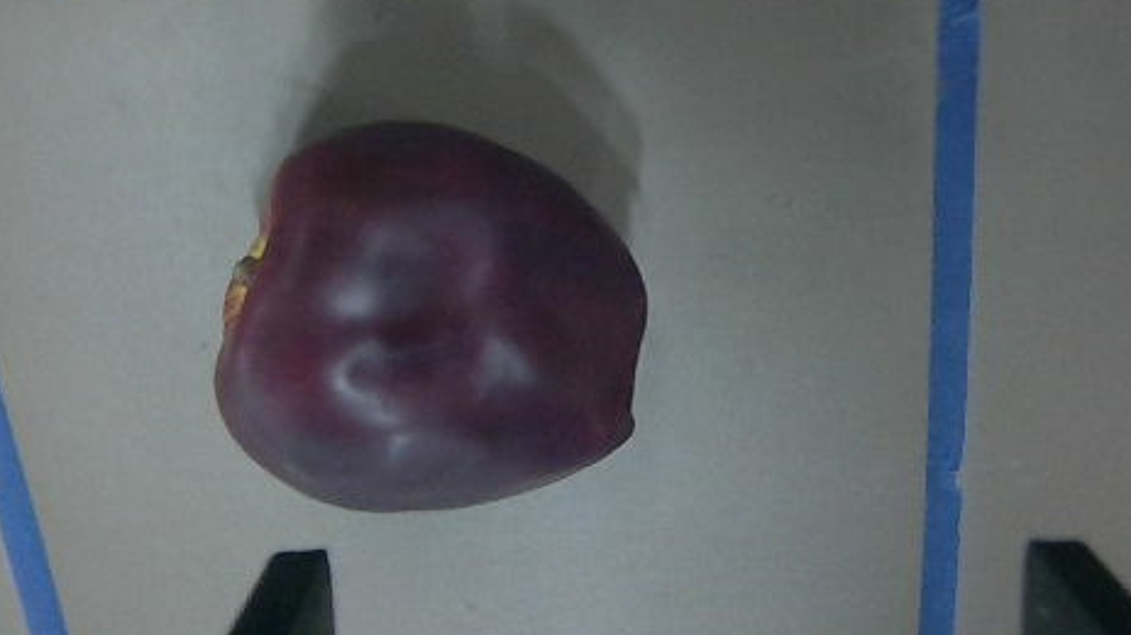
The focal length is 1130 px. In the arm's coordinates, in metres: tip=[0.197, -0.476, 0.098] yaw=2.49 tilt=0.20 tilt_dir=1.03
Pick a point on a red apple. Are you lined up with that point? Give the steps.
Red apple: at (438, 311)
Spot straight below the gripper: (635, 327)
Gap right in the image ≈ -0.038 m
Gap up in the image ≈ 0.014 m
Image right, in the arm's axes = (cos(yaw), sin(yaw)) = (cos(2.49), sin(2.49)) = (-0.795, 0.606)
Image up, in the arm's axes = (-sin(yaw), cos(yaw)) = (-0.606, -0.795)
Move = gap right × image right + gap up × image up = -0.038 × (-0.795, 0.606) + 0.014 × (-0.606, -0.795) = (0.022, -0.034) m
Goal = tip + move = (0.197, -0.476) + (0.022, -0.034) = (0.219, -0.510) m
Distance to move = √(0.022² + (-0.034)²) = 0.040 m
Lined up (within 0.02 m)? 0.040 ≥ 0.02, so no
